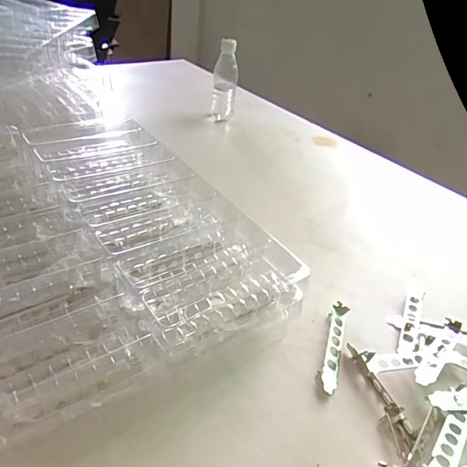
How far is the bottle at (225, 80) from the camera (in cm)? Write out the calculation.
Edges: (228, 38), (222, 121)
Actual size ~ 18.9 cm
Size in the image = sqrt((228 - 222)**2 + (121 - 38)**2) = 83 px
Focal length ~ 420 px
Depth = focal length * actual size / size in the image = 420 * 18.9 / 83 = 95.6 cm
